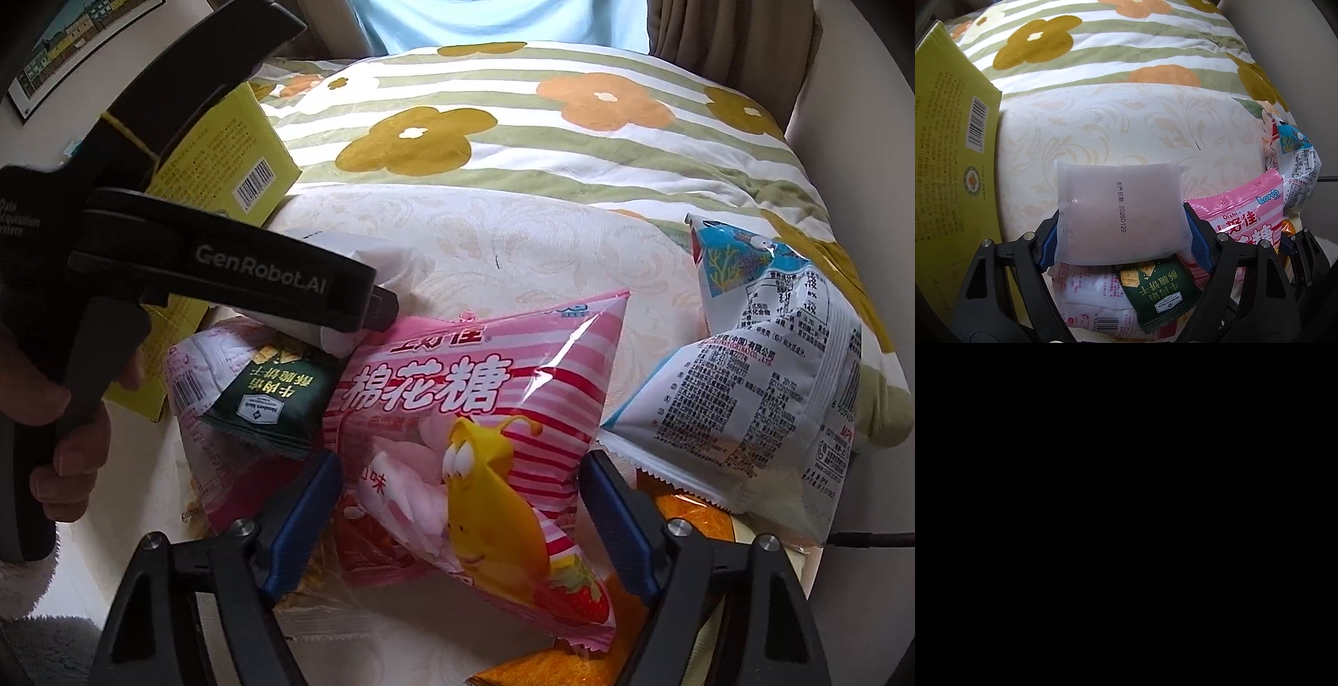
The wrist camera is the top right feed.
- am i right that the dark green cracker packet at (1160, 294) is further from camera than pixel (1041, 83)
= No.
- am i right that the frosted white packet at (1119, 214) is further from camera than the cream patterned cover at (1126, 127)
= No.
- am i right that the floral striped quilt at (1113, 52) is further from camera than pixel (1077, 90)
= Yes.
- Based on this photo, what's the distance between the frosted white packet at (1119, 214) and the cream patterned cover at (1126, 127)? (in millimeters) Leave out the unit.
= 82
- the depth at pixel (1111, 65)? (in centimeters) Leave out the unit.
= 35.5
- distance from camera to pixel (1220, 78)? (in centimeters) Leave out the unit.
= 32.8
